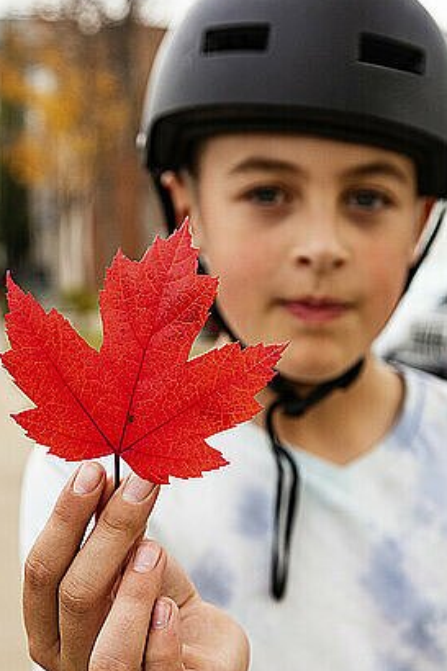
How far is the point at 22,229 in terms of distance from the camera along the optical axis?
1830 centimetres

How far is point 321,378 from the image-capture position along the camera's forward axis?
88 centimetres

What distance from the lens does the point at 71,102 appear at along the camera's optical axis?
675 centimetres

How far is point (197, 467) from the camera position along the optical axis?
0.44 meters

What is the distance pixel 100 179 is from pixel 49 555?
6.27 meters

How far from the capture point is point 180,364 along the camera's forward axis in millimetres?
430

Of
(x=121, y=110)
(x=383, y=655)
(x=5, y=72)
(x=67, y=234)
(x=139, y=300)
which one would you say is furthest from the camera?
(x=67, y=234)

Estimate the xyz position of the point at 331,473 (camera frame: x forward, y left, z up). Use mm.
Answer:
(926, -105, -135)

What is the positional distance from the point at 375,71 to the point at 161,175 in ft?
0.82

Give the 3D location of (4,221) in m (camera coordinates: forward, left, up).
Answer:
(18.74, 4.27, 2.21)

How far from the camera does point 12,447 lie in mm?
4324

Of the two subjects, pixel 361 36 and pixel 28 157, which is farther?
pixel 28 157

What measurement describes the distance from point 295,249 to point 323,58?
0.23 m

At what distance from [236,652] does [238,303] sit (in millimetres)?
367

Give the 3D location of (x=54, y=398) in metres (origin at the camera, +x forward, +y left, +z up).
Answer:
(0.44, 0.08, -0.03)

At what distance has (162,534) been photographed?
870 millimetres

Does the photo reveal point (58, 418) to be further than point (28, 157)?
No

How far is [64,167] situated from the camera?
350 inches

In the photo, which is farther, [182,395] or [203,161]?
[203,161]

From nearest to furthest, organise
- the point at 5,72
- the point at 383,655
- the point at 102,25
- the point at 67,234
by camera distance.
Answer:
the point at 383,655, the point at 102,25, the point at 5,72, the point at 67,234

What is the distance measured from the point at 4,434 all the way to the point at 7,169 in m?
14.0

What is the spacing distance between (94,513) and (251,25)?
631 mm

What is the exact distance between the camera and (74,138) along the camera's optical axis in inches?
299
